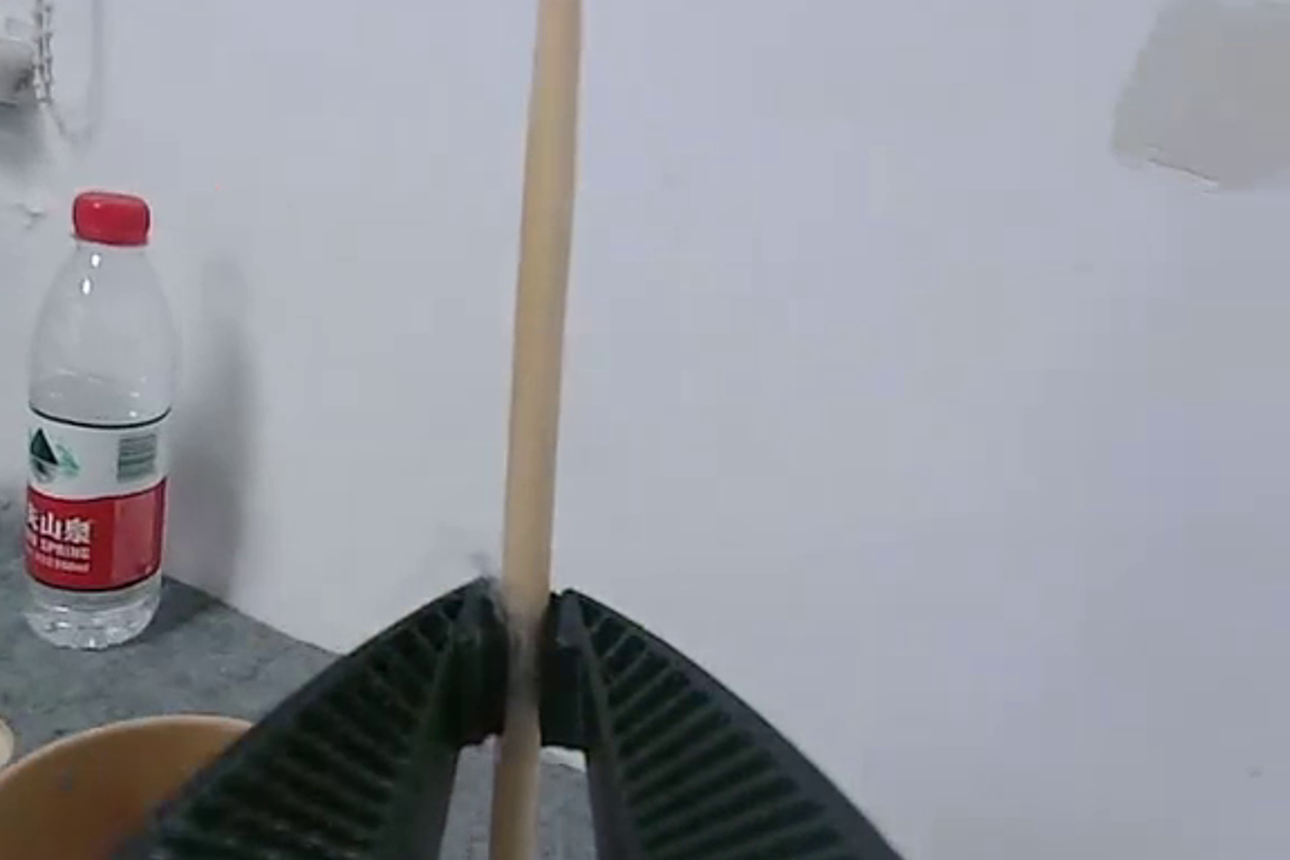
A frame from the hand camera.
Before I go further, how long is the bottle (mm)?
My estimate is 224mm.
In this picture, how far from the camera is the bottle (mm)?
Looks like 482mm.
